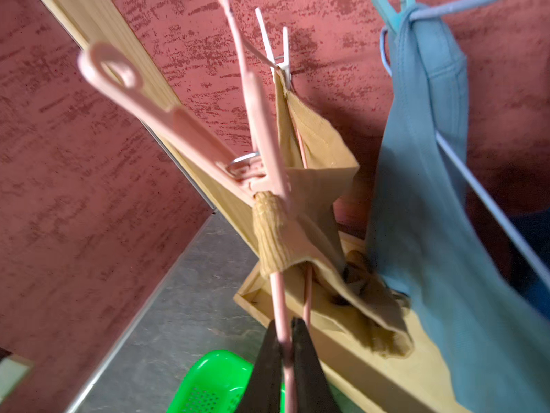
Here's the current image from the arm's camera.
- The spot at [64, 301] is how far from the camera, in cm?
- 57 cm
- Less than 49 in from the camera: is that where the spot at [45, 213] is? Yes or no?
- yes
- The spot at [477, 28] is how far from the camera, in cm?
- 19 cm
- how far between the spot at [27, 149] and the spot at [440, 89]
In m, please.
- 0.69 m
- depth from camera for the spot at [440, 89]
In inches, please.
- 6 in
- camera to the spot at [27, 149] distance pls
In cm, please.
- 48 cm
